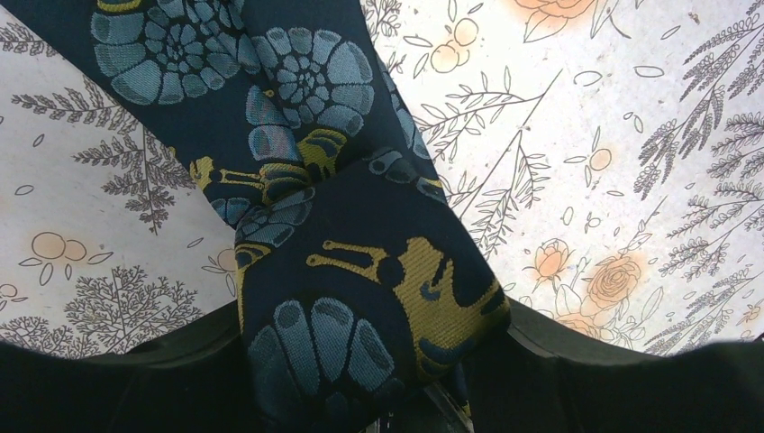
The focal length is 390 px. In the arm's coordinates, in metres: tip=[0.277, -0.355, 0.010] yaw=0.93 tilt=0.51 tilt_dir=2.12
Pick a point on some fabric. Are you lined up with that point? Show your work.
Fabric: pixel (372, 301)
Spot straight below the gripper: (374, 260)
Gap right in the picture ≈ -0.013 m
Gap up in the picture ≈ 0.027 m, ignoring height (the point only appears below the landing spot because of the viewpoint)
Picture right, in the arm's axes = (cos(yaw), sin(yaw)) = (cos(0.93), sin(0.93)) = (0.598, 0.802)
Picture up, in the arm's axes = (-sin(yaw), cos(yaw)) = (-0.802, 0.598)
Move = gap right × picture right + gap up × picture up = -0.013 × (0.598, 0.802) + 0.027 × (-0.802, 0.598) = (-0.029, 0.006) m
New position = tip + move = (0.277, -0.355) + (-0.029, 0.006) = (0.248, -0.349) m
Distance to move = √((-0.029)² + 0.006²) = 0.030 m
Lined up (within 0.02 m)? 0.030 ≥ 0.02, so no
